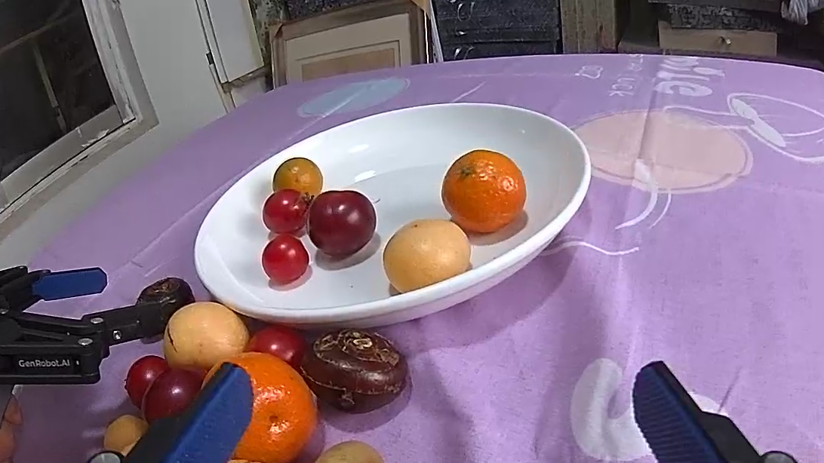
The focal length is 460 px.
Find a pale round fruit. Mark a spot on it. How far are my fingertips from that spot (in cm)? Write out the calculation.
Where the fingertips would meet: pixel (446, 365), depth ≈ 12.9 cm
Pale round fruit: pixel (425, 253), depth ≈ 21.7 cm
Ahead = object depth − fingertip depth = 21.7 − 12.9 = 8.8 cm
Right of the fingertips ≈ -0.9 cm
Down from the fingertips ≈ -2.9 cm
Distance = √(ahead² + right² + down²) = √(8.8² + (-0.9)² + (-2.9)²) = 9.3 cm
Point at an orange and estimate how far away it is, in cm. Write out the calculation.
Pixel: (484, 185)
Edge pixels: (462, 156), (505, 225)
Span in pixels = √((505 − 462)² + (225 − 156)²) = 81 px
Real span ≈ 4.6 cm
Distance = focal length × real span / span in pixels = 460 × 4.6 / 81 = 26.1 cm
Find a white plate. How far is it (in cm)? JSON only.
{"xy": [396, 157], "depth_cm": 38.1}
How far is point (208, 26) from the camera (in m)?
1.356
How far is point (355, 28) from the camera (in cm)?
138.0
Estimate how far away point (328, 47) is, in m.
1.447
